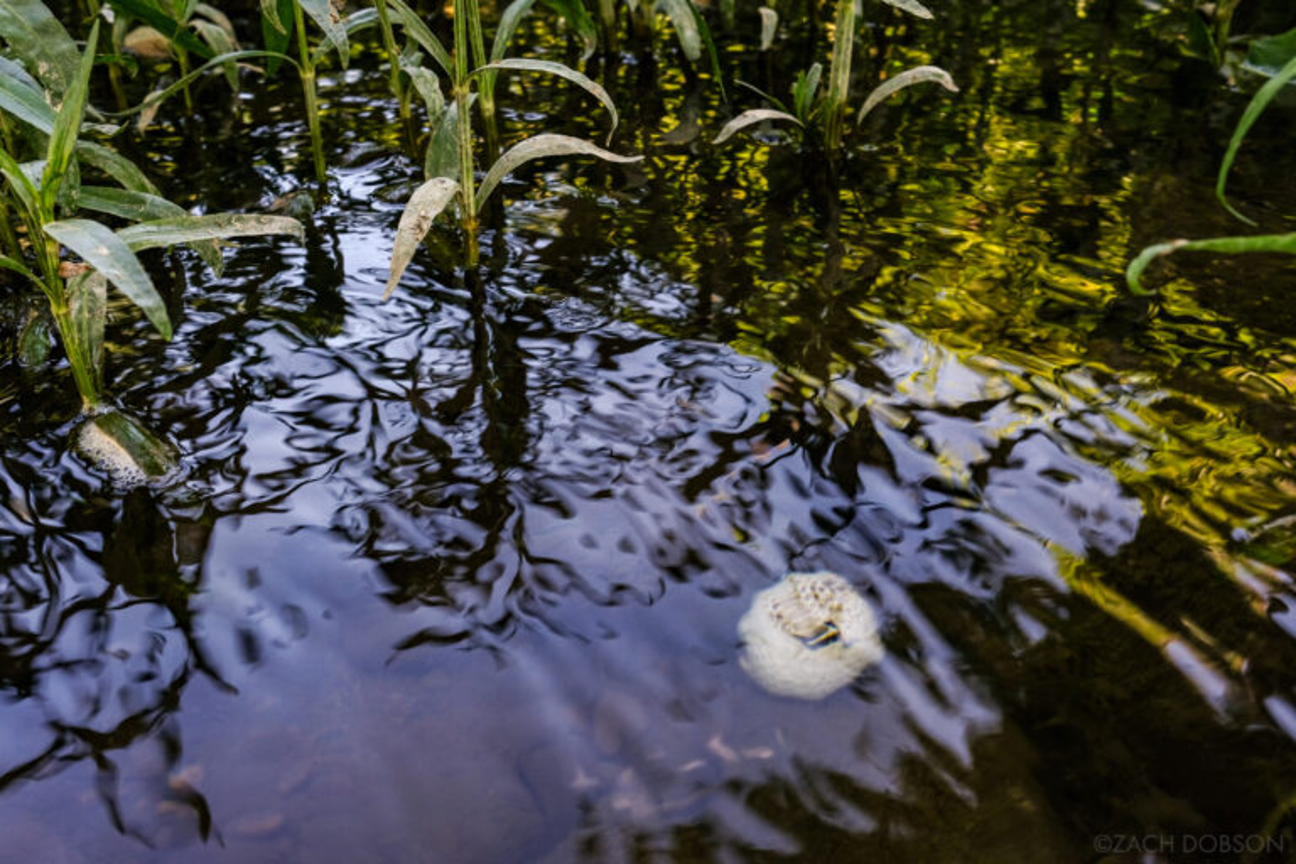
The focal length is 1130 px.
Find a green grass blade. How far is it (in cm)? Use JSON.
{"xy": [68, 127], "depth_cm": 51.5}
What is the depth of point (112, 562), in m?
0.496
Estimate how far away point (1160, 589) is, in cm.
48.4
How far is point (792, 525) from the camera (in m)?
0.519
